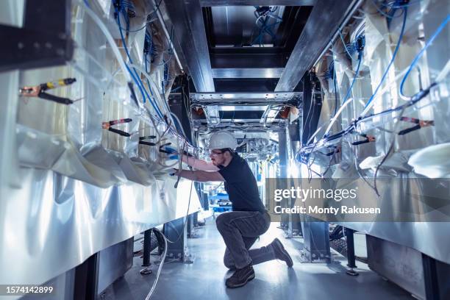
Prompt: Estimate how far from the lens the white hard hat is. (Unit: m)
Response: Around 2.87 m

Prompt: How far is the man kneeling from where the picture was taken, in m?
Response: Around 2.70 m

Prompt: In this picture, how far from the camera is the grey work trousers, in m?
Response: Around 2.74 m

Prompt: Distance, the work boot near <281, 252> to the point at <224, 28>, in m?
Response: Around 1.98 m

